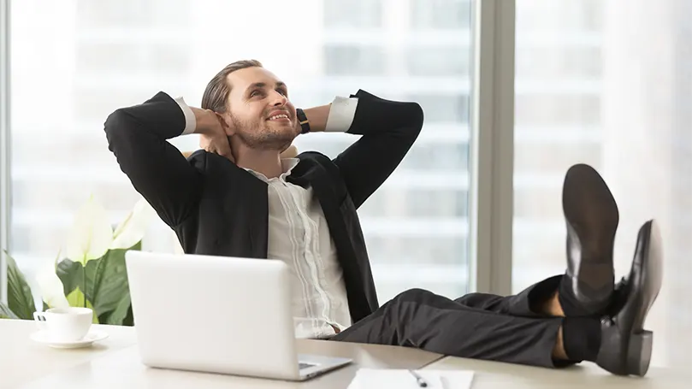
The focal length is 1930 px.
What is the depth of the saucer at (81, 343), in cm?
386.9
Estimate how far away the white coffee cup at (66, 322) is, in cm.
387.9
